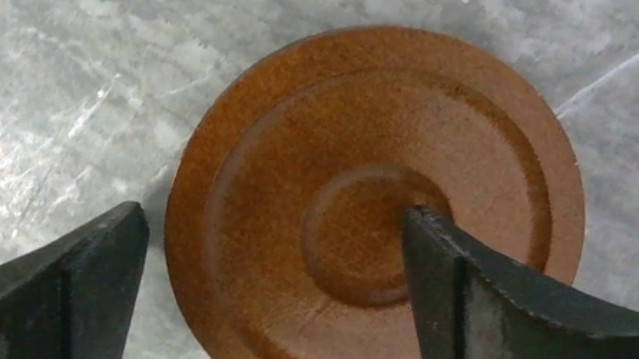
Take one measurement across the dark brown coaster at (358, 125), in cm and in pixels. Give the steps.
Real size ≈ 10.8 cm
Edge pixels: (212, 355), (519, 76)
Size in the image = √((519 − 212)² + (355 − 76)²) = 415 px
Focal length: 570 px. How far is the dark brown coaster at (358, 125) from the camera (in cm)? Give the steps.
Depth = focal length × real size / size in the image = 570 × 10.8 / 415 = 14.8 cm
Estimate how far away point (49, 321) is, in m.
0.092
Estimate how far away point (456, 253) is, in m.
0.104
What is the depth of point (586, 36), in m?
0.148
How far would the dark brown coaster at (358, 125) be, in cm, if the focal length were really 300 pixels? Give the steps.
Depth = focal length × real size / size in the image = 300 × 10.8 / 415 = 7.8 cm
